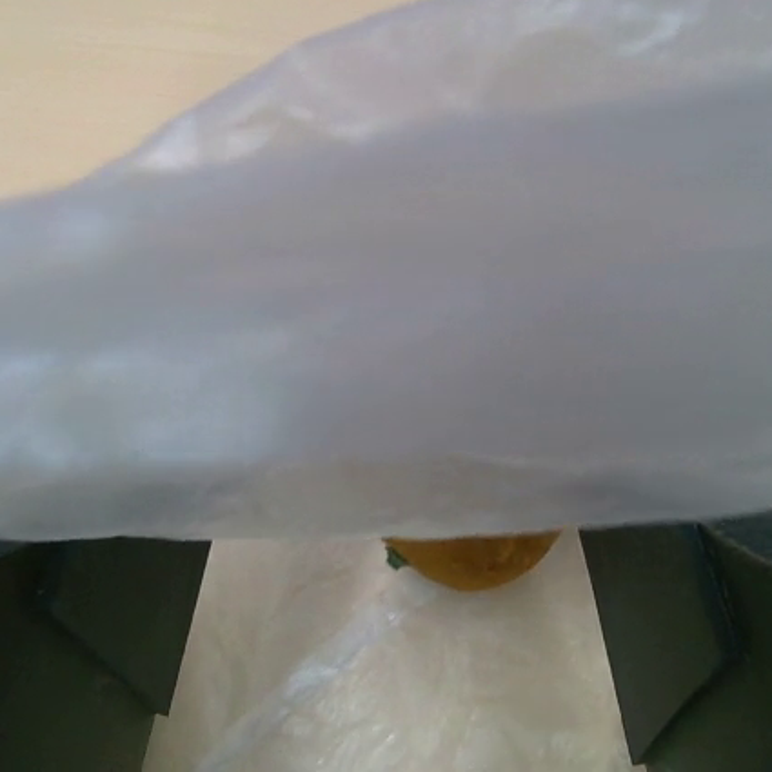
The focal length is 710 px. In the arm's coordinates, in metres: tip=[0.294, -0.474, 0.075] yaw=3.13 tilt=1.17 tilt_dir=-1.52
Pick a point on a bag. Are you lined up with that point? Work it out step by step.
Bag: pixel (613, 231)
Where the gripper would land, going straight down: (430, 455)
Gap right in the picture ≈ 0.056 m
Gap up in the picture ≈ 0.067 m
Picture right, in the arm's axes = (cos(yaw), sin(yaw)) = (cos(3.13), sin(3.13)) = (-1.000, 0.012)
Picture up, in the arm's axes = (-sin(yaw), cos(yaw)) = (-0.012, -1.000)
Move = gap right × picture right + gap up × picture up = 0.056 × (-1.000, 0.012) + 0.067 × (-0.012, -1.000) = (-0.057, -0.066) m
New position = tip + move = (0.294, -0.474) + (-0.057, -0.066) = (0.237, -0.540) m
Length of the move = √((-0.057)² + (-0.066)²) = 0.087 m
Lined up (within 0.02 m)? 0.087 ≥ 0.02, so no
